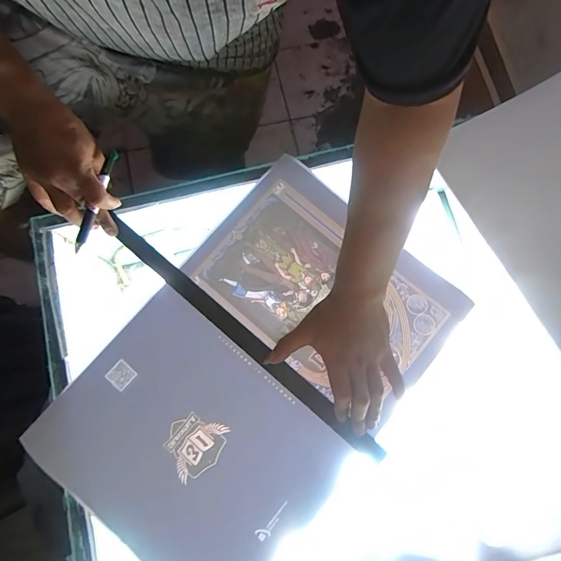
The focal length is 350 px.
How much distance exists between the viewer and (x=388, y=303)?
0.447m

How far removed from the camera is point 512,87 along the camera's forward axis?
0.723 metres

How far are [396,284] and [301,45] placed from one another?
4.281 feet

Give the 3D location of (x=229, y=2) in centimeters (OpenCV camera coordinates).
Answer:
(-3.5, -19.3, 25.3)

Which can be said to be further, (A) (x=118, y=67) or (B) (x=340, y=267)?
(A) (x=118, y=67)

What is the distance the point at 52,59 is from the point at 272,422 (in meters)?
0.502

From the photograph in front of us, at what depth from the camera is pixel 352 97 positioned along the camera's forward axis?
1.347 metres

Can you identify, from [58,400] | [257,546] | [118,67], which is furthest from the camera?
[118,67]

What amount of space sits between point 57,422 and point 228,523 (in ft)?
0.764

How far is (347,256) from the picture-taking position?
0.396 m

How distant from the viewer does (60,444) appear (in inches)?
16.04

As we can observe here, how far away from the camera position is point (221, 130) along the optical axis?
0.636 metres

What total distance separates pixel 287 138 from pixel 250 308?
1011mm

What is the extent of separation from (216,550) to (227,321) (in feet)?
0.832

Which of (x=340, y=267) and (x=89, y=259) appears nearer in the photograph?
(x=340, y=267)

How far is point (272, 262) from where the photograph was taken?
45.8 cm

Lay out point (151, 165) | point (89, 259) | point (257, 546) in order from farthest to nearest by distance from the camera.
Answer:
1. point (151, 165)
2. point (89, 259)
3. point (257, 546)

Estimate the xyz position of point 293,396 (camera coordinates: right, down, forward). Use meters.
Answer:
(0.016, 0.140, 0.423)

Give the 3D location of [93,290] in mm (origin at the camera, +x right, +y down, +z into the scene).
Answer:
(-330, 18, 624)

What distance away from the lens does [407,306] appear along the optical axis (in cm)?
44.6

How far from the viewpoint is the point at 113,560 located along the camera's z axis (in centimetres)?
40.7

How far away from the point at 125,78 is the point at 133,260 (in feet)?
0.997
